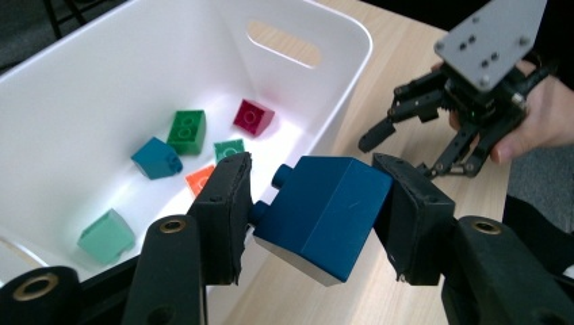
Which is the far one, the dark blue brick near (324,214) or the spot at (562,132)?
the spot at (562,132)
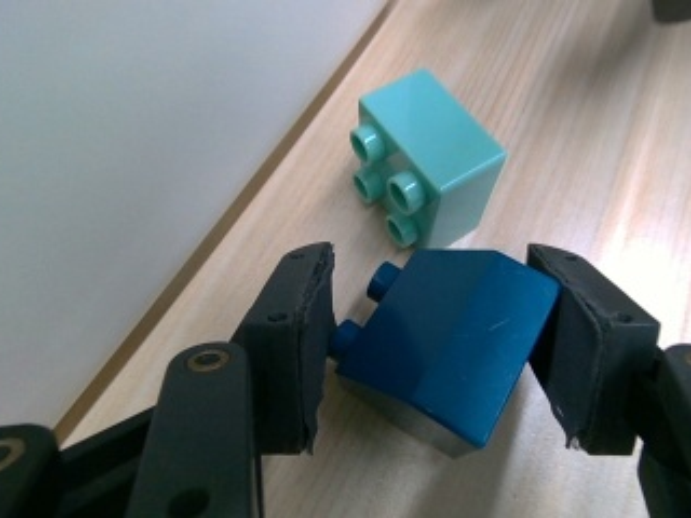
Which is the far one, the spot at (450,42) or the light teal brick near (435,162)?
the spot at (450,42)
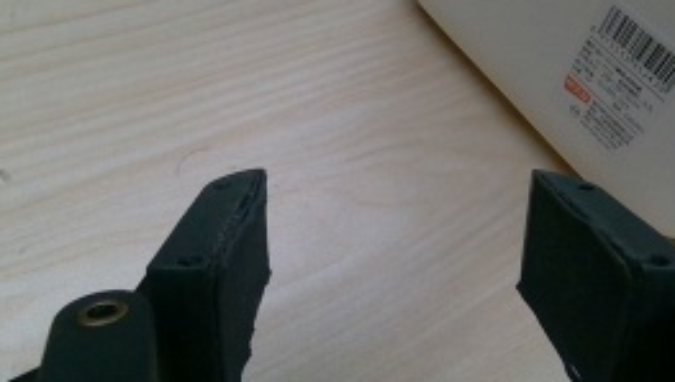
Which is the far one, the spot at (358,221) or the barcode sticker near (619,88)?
the spot at (358,221)
